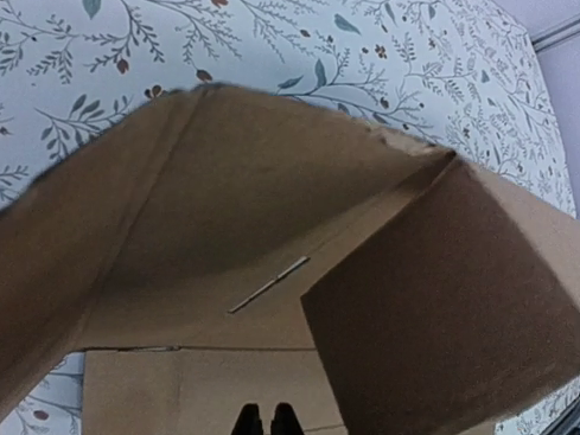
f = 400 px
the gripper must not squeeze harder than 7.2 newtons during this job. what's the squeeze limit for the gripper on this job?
the gripper's squeeze limit is 7.2 newtons.
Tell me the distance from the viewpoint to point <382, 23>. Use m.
0.386
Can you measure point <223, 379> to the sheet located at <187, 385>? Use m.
0.023
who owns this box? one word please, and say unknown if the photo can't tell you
unknown
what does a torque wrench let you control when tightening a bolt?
how much twisting force is applied
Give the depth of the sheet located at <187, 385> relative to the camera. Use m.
0.217
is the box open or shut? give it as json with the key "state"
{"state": "open"}
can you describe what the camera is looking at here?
it's a close-up of a brown cardboard box with its flaps sticking out, sitting on a pale surface with a leafy pattern. there's a thin light strip or slit on the cardboard near the middle, and the dark tips of the gripper poke in at the bottom.
